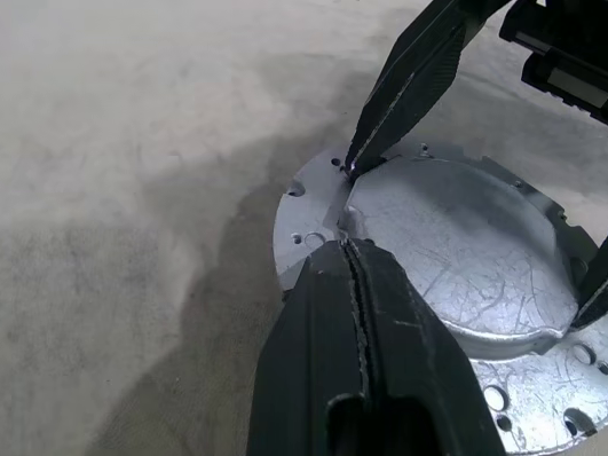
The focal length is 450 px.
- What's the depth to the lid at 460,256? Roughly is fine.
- 11 centimetres.
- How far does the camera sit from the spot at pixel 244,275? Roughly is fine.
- 14 centimetres.
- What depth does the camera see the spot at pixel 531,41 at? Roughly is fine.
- 13 centimetres.
